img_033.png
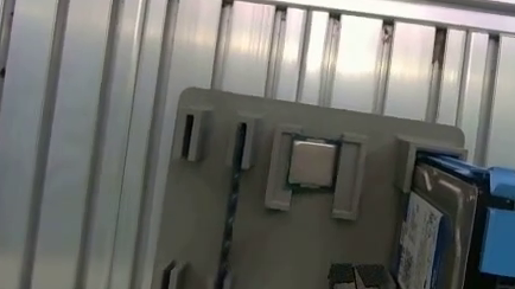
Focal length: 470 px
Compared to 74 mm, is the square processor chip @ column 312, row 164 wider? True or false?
false
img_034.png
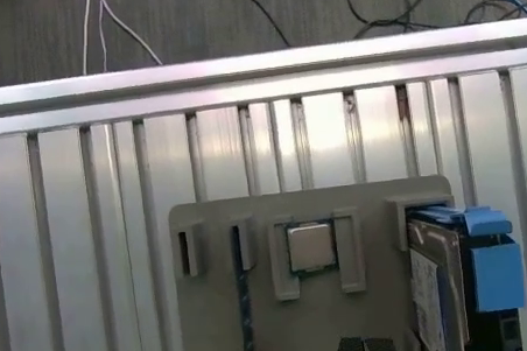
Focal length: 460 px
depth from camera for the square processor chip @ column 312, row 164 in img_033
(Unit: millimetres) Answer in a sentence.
That's 329 mm.
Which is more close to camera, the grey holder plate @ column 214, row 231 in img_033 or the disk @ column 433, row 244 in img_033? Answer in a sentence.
The disk is nearer.
